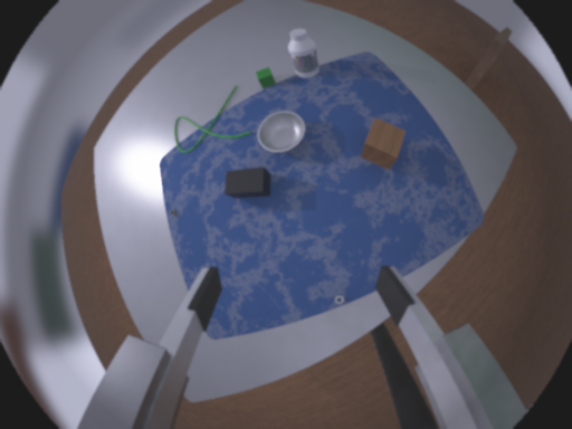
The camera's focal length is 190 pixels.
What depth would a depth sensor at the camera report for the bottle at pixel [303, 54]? 27.4 cm
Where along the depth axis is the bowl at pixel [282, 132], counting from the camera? 33.1 cm
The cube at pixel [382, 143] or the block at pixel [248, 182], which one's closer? the cube
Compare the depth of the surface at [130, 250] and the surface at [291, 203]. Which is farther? the surface at [130, 250]
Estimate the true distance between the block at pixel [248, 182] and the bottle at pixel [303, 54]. 26.6 cm
